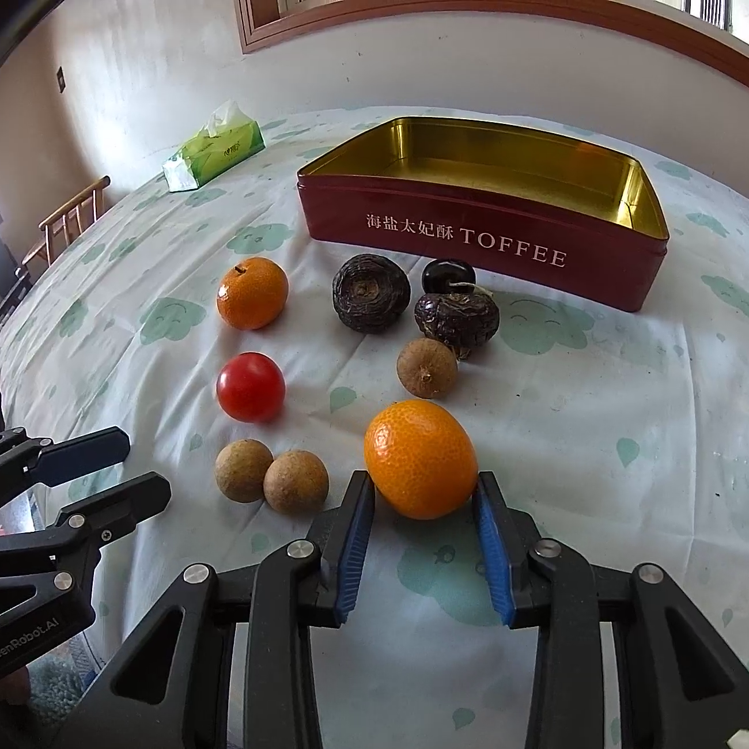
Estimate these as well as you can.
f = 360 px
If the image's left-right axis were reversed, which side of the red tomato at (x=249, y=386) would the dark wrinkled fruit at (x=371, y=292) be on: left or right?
left
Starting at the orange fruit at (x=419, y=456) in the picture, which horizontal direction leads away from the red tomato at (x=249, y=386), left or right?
right
